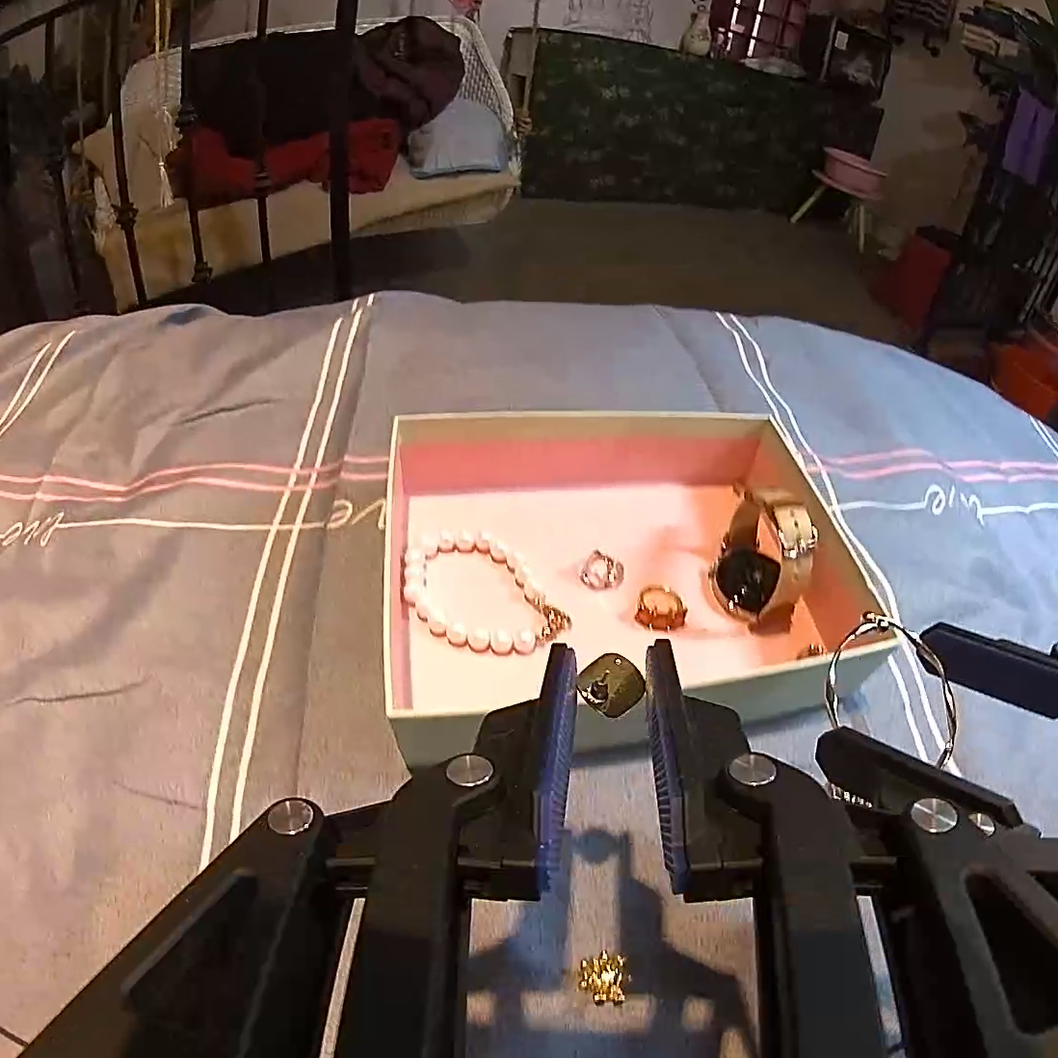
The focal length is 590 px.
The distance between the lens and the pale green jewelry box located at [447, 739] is 182 mm.
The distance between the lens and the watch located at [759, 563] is 288 mm.
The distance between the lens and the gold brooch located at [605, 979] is 147 mm.
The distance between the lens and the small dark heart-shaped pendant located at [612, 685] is 126 mm.
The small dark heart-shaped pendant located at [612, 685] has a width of 14 mm.
